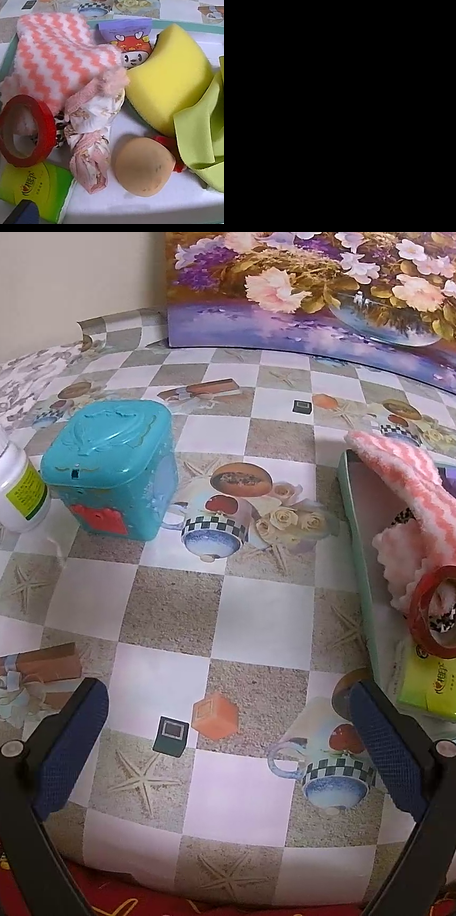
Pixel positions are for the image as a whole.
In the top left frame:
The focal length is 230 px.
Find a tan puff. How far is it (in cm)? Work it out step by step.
Location: (141, 165)
Endpoints: (118, 150), (166, 182)
Size in pixels = √((166 - 118)² + (182 - 150)²) = 58 px
True size ≈ 4.9 cm
Depth = focal length × true size / size in pixels = 230 × 4.9 / 58 = 19.4 cm
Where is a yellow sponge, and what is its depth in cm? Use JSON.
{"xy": [173, 72], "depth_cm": 19.4}
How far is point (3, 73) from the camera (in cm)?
22.0
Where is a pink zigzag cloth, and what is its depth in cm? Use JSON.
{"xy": [57, 57], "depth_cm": 18.3}
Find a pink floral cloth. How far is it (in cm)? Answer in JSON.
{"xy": [94, 125], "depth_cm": 17.0}
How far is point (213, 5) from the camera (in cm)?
32.8
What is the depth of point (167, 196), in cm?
20.3
